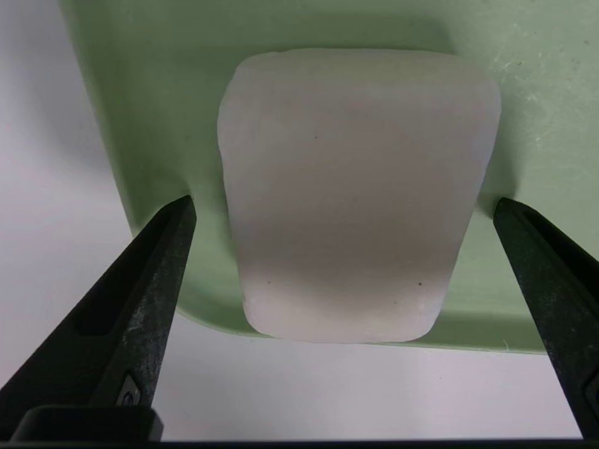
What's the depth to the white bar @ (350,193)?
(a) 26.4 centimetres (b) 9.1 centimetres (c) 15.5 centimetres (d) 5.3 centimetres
(b)

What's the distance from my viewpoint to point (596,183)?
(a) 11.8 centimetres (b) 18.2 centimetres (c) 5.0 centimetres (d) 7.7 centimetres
(a)

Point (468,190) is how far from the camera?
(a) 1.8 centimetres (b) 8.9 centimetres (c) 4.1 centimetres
(b)

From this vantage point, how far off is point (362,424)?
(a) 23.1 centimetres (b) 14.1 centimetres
(a)

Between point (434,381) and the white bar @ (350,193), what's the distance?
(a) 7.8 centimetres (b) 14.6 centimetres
(b)

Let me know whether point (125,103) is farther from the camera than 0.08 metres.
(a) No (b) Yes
(b)

